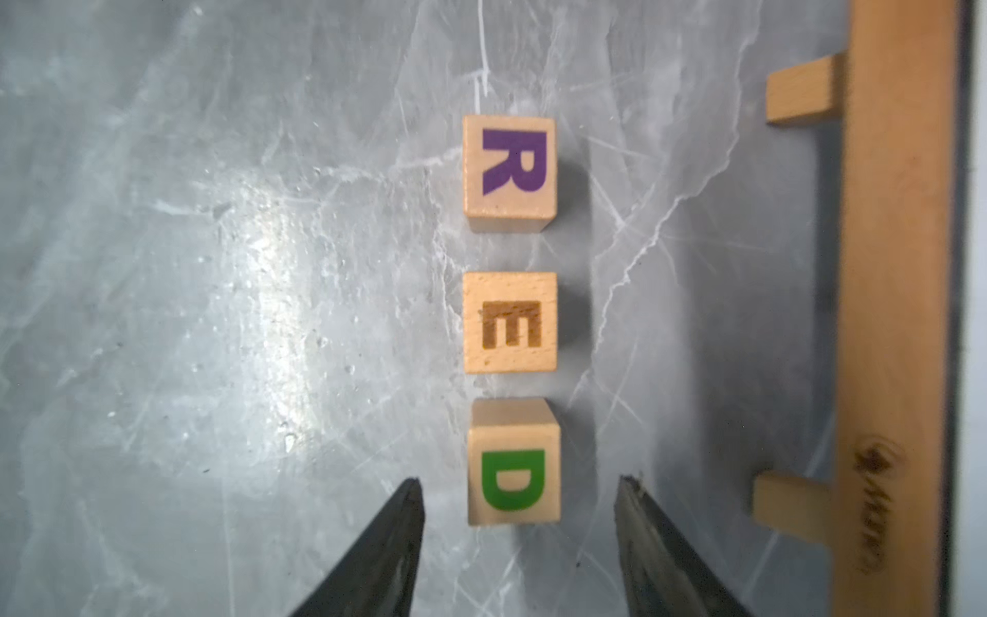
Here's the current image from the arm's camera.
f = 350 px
To bring the tool in line with the wooden easel @ (897, 268), nudge it right.
Looking through the wrist camera, the vertical separation between the gripper's forward line and the wooden easel @ (897, 268) is 5.4 cm up.
The gripper's remaining advance to be level with the wooden easel @ (897, 268) is 2.5 cm.
